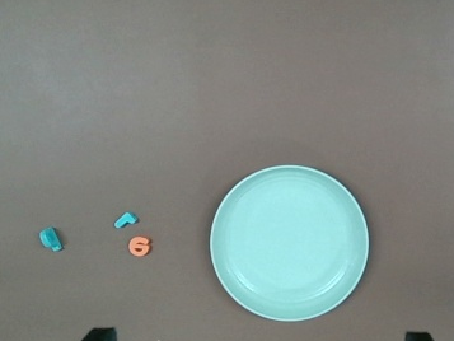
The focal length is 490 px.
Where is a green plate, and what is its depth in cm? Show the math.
Pixel: (288, 232)
Endpoints: (210, 243), (368, 243)
Apparent span = 368 - 210 = 158 px
Physical span: about 19.9 cm
Depth = focal length * physical span / apparent span = 490 * 19.9 / 158 = 61.7 cm
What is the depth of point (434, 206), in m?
0.637
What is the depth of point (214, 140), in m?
0.631
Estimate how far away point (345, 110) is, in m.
0.628
